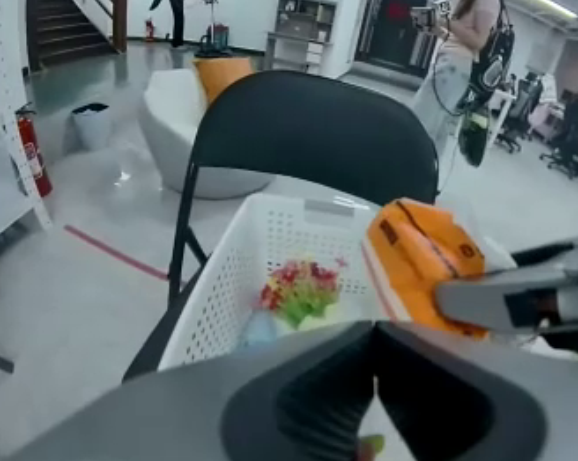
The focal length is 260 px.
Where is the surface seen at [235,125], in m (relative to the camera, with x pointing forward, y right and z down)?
(0.449, -0.099, -0.178)

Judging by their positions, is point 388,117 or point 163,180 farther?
point 163,180

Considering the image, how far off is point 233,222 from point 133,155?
169.5 centimetres

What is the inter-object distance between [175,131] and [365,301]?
1.09 m

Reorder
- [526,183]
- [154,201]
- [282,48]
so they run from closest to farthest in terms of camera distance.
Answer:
1. [154,201]
2. [526,183]
3. [282,48]

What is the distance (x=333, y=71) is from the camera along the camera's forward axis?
3.78 meters

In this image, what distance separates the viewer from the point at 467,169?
6.696 ft

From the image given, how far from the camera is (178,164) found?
1257 millimetres

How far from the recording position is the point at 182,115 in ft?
4.35

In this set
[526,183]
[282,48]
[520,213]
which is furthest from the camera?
[282,48]

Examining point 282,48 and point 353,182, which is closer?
point 353,182

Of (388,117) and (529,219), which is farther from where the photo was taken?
(529,219)

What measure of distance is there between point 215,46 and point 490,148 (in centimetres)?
425.0

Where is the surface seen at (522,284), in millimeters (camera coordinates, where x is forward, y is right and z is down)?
(98, 111, 31)

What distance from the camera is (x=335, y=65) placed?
379.6cm

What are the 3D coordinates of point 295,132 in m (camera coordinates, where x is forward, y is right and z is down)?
(0.432, 0.006, -0.163)

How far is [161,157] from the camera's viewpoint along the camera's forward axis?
1.28 meters

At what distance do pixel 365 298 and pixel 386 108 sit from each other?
0.36m

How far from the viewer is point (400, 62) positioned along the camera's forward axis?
4.53 meters

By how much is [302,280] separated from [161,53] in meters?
4.57

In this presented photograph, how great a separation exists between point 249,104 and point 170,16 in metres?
5.05

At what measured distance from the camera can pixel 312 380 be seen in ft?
0.26

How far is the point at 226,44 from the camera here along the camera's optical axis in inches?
145.84
